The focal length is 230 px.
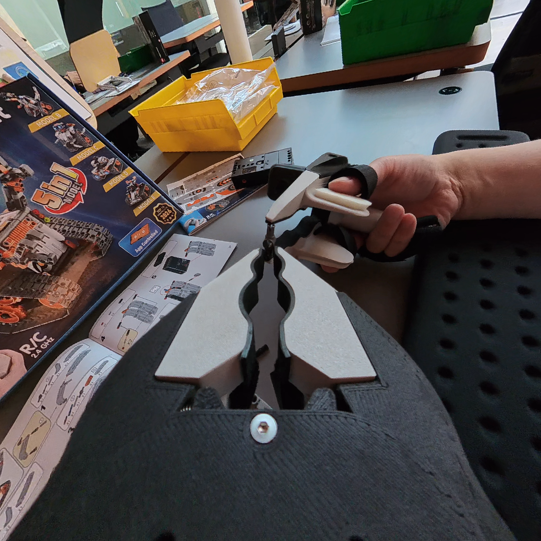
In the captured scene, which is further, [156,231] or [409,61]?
[409,61]

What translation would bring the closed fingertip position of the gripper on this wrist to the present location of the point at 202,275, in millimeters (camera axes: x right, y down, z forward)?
(-90, 21, 147)

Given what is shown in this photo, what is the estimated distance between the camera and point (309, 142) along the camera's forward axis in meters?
0.442

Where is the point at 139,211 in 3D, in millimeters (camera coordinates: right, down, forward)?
(-177, -79, 306)

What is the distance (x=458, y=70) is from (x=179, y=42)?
2.189m

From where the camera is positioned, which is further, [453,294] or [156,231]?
[156,231]

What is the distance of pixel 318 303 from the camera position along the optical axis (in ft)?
0.295

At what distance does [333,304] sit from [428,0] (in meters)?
0.721

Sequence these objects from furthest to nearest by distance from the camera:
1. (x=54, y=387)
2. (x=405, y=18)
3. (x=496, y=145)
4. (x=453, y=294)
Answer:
(x=405, y=18), (x=496, y=145), (x=54, y=387), (x=453, y=294)

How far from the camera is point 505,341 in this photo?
0.162 metres

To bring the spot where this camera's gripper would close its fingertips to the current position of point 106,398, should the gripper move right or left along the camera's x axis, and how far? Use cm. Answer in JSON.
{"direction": "left", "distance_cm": 4.3}

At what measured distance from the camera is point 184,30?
211.0cm

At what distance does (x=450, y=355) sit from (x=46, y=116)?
474mm

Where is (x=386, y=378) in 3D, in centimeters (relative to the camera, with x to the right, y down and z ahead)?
(3.3, 3.0, 6.4)

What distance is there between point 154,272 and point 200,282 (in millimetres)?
84

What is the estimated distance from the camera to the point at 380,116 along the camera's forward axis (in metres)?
0.435

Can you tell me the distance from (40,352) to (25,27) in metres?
4.866

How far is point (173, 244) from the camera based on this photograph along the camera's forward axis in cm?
35.3

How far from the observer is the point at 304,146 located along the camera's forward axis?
439 millimetres

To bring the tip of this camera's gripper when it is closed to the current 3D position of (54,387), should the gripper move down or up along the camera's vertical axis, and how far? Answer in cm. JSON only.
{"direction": "down", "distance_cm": 13.7}

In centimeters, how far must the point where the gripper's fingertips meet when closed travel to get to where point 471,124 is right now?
42.2

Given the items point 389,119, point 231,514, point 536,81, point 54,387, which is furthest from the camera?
point 536,81

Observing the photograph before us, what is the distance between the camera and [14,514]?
0.189 m

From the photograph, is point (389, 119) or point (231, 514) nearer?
point (231, 514)

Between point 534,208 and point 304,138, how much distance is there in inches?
14.61

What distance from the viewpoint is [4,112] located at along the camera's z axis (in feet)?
0.813

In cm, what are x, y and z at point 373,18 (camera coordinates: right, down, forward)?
(22.8, -55.6, 50.2)
